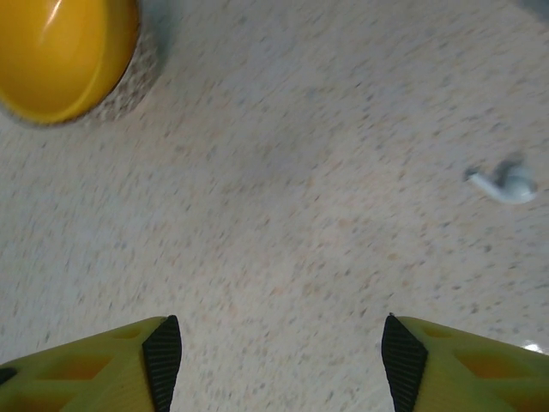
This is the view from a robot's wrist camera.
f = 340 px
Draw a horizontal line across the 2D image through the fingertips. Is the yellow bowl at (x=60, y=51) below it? No
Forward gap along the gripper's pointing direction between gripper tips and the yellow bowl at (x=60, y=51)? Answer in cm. Roughly 18.1 cm
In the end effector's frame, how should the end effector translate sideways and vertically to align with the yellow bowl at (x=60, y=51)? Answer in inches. Left by 5.9 in, then up by 2.7 in
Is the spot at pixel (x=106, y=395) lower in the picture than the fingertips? Yes
